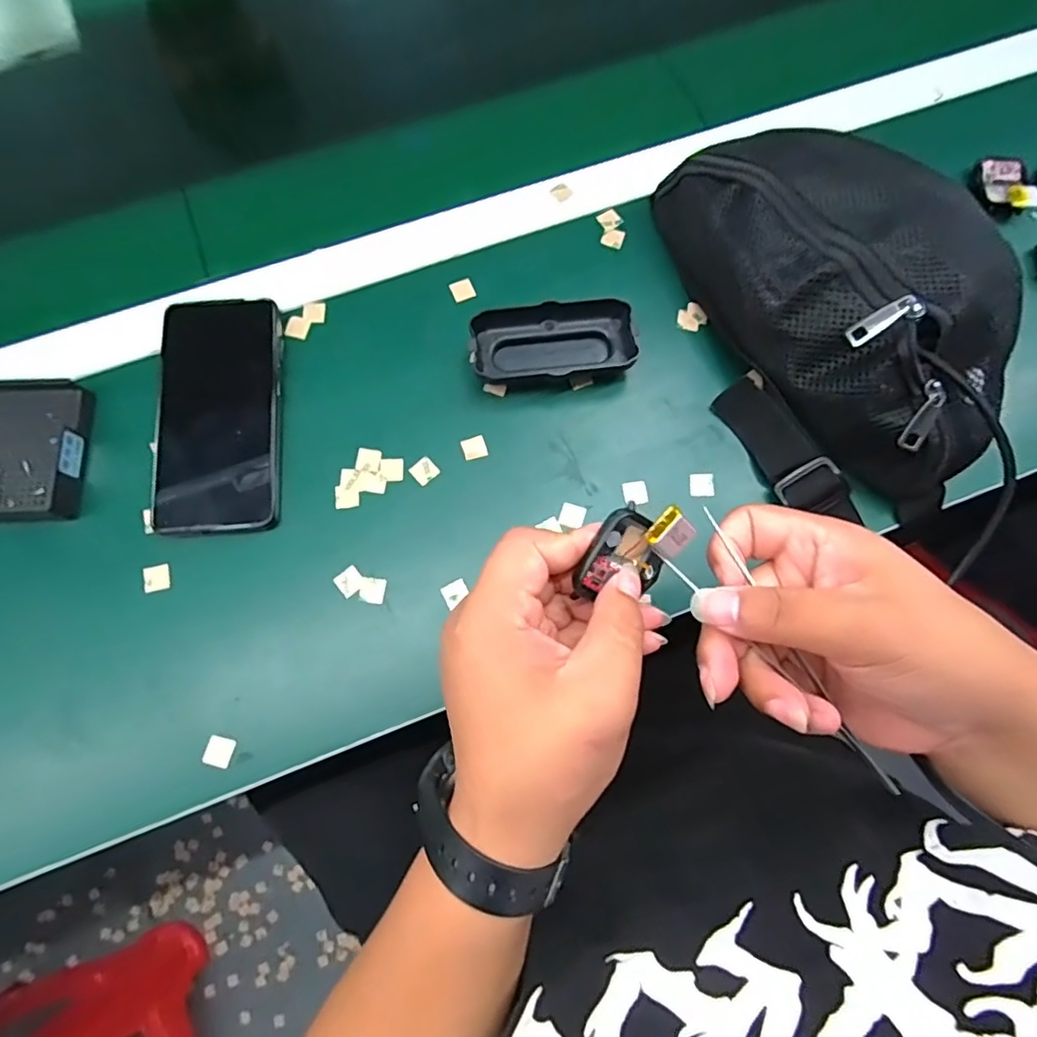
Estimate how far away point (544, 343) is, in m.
0.390
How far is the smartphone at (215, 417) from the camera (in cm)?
38.7
